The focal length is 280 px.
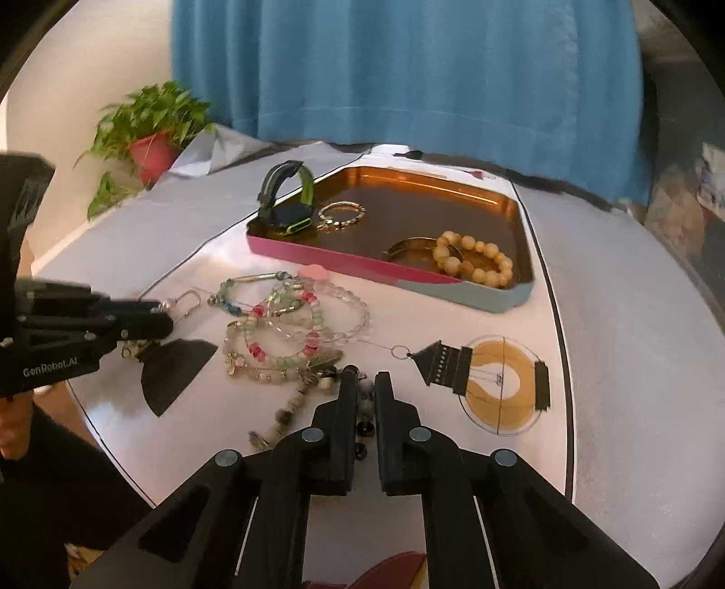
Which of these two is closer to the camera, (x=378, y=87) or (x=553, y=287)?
(x=553, y=287)

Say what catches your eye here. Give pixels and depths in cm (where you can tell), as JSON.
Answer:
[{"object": "metal leaf charm", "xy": [261, 440], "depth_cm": 10.9}, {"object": "cream round-bead bracelet", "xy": [476, 263]}, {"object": "black-green watch", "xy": [288, 204], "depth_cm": 26.9}, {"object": "white desk", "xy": [453, 317], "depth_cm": 16.9}, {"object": "thin gold chain bracelet", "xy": [342, 214]}]

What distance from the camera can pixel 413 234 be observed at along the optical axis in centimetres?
25.7

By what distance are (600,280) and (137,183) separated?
0.988 meters

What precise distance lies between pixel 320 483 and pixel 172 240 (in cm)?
32.2

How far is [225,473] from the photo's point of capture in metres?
0.058

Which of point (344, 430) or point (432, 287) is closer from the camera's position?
point (344, 430)

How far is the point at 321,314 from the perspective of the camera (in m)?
0.162

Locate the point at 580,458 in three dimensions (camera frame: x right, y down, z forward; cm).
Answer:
(10.8, 7.5, 9.1)

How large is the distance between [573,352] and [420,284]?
0.116m

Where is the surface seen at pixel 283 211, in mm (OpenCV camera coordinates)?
(-77, -93, 253)

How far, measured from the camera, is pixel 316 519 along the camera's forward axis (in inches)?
3.29

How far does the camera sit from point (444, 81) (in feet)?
1.253

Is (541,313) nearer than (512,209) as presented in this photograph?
Yes

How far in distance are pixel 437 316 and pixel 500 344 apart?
0.141ft

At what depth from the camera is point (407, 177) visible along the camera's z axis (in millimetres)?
380

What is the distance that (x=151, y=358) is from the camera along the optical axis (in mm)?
140

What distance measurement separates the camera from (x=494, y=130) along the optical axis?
0.413 meters
